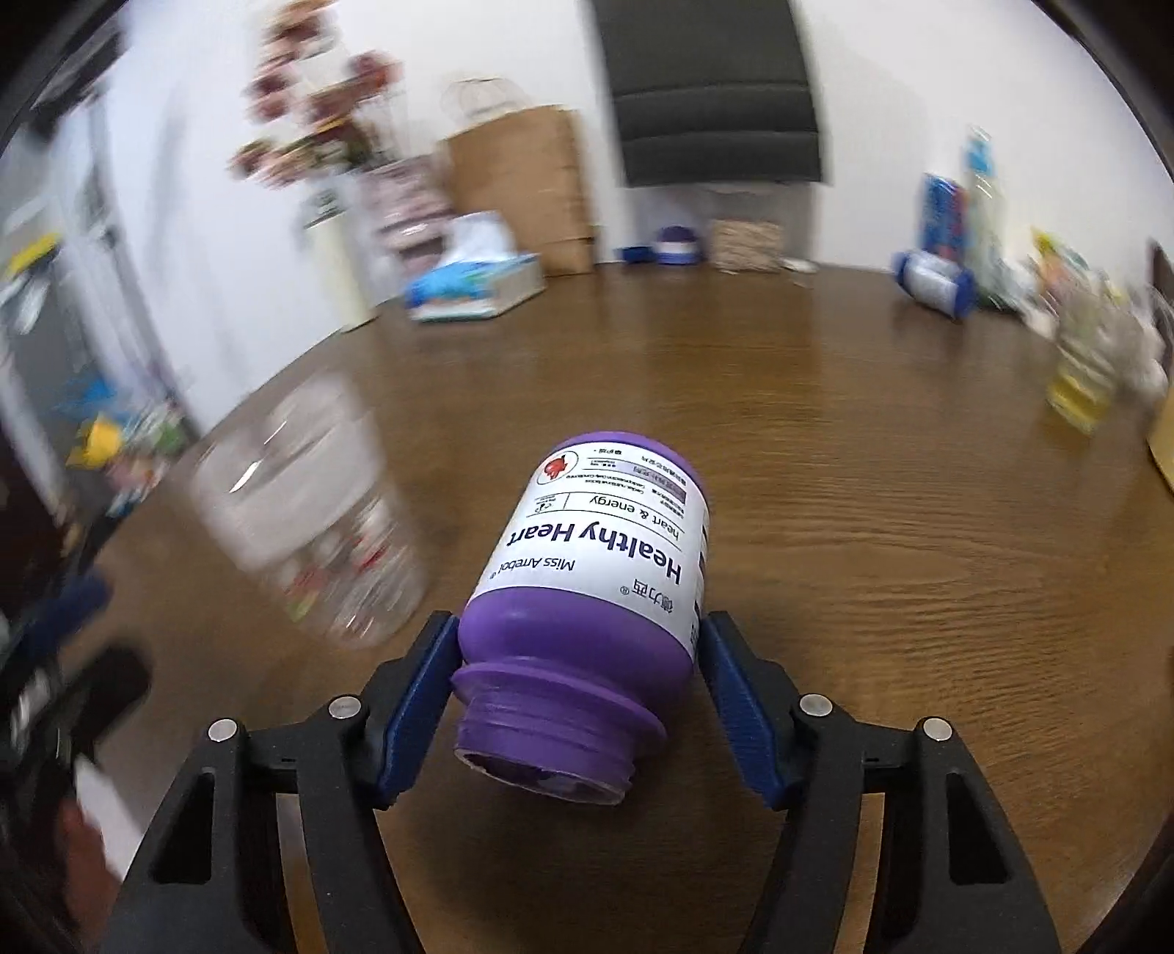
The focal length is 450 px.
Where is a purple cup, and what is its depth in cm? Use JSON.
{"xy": [598, 587], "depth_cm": 9.7}
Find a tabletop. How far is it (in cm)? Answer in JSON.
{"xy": [880, 514], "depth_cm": 17.3}
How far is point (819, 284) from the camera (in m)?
0.438
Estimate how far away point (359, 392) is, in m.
0.383
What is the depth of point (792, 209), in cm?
48.5
